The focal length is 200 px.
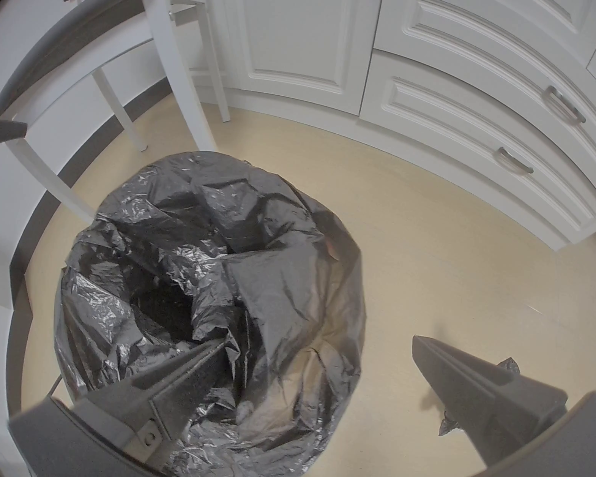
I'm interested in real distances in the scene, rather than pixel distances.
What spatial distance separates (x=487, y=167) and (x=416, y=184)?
19.3 cm

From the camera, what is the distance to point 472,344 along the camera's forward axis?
0.270 metres

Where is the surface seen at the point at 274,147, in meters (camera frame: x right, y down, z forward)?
(-0.068, -0.256, 0.528)

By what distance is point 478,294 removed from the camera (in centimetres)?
31.3

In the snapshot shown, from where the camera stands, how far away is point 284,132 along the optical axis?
0.558m

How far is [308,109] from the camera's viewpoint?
1.703 feet

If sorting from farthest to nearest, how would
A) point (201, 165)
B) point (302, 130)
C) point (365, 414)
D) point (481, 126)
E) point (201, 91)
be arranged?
point (201, 91), point (302, 130), point (481, 126), point (365, 414), point (201, 165)

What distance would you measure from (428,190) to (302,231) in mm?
475

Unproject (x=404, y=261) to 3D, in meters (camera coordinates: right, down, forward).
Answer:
(0.213, 0.046, 0.360)

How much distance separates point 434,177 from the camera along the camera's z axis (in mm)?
460

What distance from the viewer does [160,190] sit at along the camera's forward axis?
0.161 m

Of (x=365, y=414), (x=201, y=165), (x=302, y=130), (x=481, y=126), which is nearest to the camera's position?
(x=201, y=165)

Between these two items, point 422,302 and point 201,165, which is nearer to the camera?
point 201,165

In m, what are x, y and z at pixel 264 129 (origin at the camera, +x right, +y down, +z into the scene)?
(-0.108, -0.338, 0.570)

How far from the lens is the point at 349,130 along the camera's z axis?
1.679 ft

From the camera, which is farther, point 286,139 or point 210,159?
point 286,139

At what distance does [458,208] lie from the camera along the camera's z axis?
413 mm

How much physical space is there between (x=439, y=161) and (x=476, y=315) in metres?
0.391

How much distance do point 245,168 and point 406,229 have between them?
36.9cm

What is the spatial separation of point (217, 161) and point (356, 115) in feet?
1.487

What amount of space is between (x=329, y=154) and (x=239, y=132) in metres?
0.297

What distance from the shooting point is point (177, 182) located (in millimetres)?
161

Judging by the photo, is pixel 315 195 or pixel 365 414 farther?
pixel 315 195
